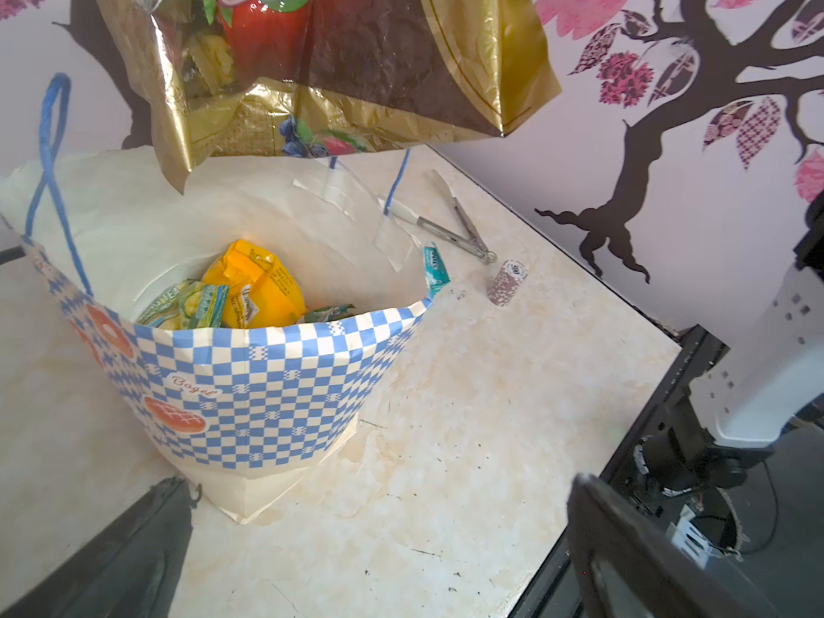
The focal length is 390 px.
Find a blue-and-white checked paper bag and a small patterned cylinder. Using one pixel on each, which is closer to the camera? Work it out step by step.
Blue-and-white checked paper bag: at (270, 392), depth: about 26.9 cm
Small patterned cylinder: at (505, 281), depth: about 63.2 cm
Comparison: 26.9 < 63.2
Closer to the camera: blue-and-white checked paper bag
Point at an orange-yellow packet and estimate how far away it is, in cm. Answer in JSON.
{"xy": [256, 292], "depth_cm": 46.5}
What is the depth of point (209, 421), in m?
0.277
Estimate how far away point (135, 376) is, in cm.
26.6
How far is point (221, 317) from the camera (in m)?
0.448
